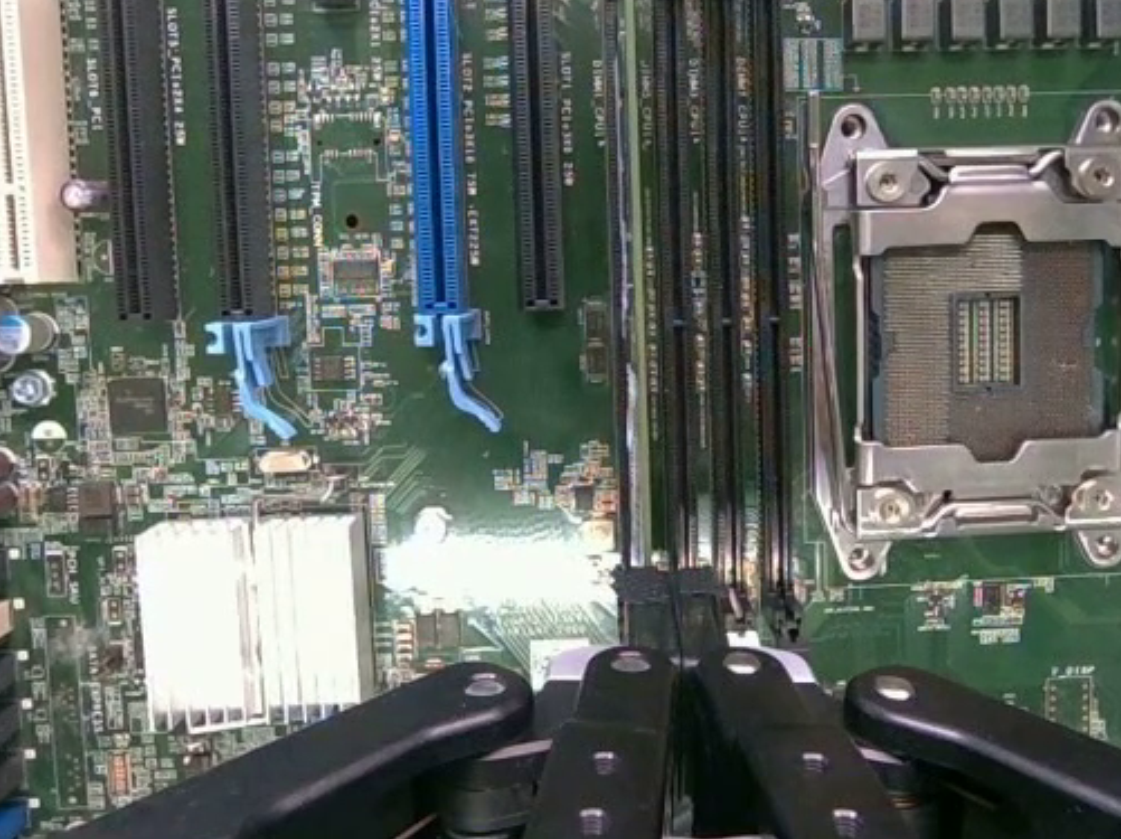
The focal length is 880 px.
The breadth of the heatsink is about 4.5 centimeters.
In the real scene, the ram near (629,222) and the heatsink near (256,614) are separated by 11.3 centimeters, point to point.
